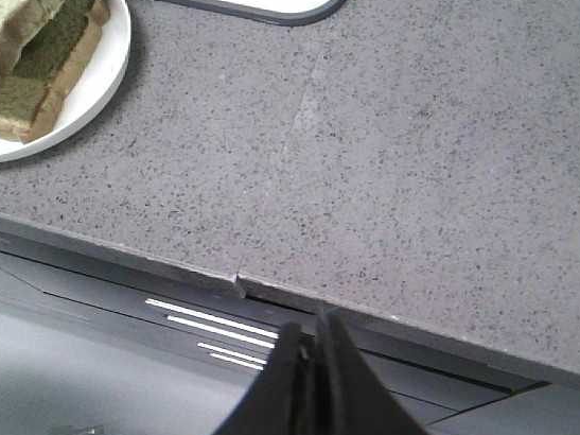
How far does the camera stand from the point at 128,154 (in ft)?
1.165

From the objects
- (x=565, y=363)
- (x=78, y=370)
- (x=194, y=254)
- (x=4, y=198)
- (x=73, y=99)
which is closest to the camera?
(x=565, y=363)

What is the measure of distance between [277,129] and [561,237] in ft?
0.625

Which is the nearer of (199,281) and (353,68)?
(199,281)

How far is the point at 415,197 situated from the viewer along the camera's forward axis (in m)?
0.327

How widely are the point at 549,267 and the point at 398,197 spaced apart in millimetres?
96

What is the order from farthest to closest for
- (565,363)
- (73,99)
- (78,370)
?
1. (78,370)
2. (73,99)
3. (565,363)

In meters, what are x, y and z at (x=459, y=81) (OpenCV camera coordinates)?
(0.118, -0.095, 0.362)

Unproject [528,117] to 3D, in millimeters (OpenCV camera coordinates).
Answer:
(159, -67, 346)

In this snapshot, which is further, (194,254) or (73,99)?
(73,99)

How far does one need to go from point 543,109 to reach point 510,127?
0.027 meters

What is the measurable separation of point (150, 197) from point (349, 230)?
0.427 ft

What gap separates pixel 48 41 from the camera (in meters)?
0.371

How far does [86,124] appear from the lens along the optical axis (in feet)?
1.204

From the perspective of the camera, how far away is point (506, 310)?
29.4 cm

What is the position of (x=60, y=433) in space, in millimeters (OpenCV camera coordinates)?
(-489, 461, 1139)

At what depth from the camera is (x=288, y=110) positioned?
1.187ft

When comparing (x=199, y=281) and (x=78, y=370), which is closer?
(x=199, y=281)

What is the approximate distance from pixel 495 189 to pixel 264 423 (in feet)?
0.944

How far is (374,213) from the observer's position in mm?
325

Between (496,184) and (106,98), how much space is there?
0.264m

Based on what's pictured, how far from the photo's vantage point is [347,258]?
1.029ft

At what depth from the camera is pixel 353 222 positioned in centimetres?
32.3
